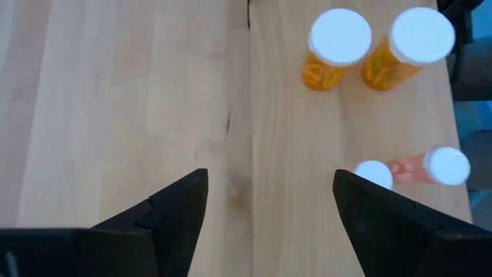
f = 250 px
Input: If the gripper swept sideways toward the white cap at x=340, y=31, which of its sides, right or left, would the gripper reach last, as seen from the camera? Format: JSON
Output: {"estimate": "right"}
Input: If the white cap at x=340, y=31 were shoved straight toward the pink bottle at x=440, y=166, which way would it slide in the camera's view, left or right? Format: JSON
Output: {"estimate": "right"}
